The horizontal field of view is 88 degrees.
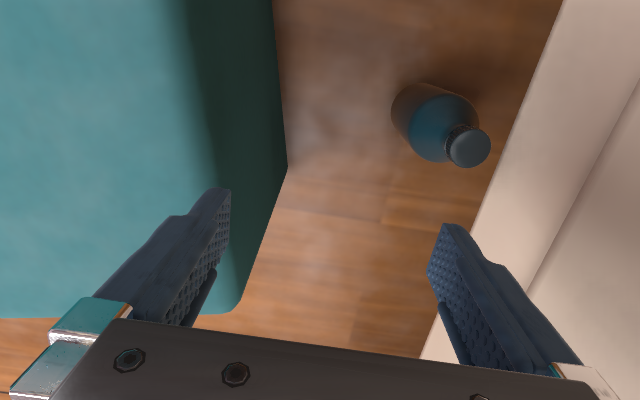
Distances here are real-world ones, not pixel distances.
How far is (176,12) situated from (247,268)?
15.6 cm

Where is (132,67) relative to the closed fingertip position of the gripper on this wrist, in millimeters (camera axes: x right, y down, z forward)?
(-89, -74, -6)

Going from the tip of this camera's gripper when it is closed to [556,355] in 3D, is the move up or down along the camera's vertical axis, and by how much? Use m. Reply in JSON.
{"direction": "down", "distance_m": 0.025}

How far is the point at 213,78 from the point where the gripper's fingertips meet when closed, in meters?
0.105

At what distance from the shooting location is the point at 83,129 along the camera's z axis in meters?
0.159

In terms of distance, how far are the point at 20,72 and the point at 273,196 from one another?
0.697 feet

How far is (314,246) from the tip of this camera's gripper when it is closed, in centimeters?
36.4

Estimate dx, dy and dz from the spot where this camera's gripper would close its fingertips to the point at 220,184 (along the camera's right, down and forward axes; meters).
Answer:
(-0.061, -0.024, 0.031)

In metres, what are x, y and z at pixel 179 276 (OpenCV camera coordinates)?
(-0.039, 0.021, 0.091)

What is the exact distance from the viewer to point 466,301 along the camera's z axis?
0.118 metres

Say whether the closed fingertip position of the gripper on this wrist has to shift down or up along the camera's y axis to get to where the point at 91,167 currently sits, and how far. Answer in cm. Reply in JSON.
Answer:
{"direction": "up", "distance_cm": 3.1}

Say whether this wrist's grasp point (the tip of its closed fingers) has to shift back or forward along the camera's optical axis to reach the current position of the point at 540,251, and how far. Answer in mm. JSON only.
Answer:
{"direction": "forward", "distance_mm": 45}

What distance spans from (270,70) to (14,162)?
234mm

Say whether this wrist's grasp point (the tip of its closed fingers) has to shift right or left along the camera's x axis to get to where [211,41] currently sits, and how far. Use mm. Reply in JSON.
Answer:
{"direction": "left", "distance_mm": 64}

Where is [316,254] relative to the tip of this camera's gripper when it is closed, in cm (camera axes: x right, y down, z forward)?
(-1.2, 7.0, 36.5)

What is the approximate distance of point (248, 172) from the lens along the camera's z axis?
9.54 inches

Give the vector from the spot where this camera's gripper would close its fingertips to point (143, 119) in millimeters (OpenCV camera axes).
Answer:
(-90, -53, 4)

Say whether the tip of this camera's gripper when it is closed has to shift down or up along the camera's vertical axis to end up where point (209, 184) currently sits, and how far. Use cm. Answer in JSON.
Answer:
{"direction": "up", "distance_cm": 2.3}

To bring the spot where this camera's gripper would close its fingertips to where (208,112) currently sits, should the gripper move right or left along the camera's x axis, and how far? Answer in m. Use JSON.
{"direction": "left", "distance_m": 0.063}

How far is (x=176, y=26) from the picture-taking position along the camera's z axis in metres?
0.145
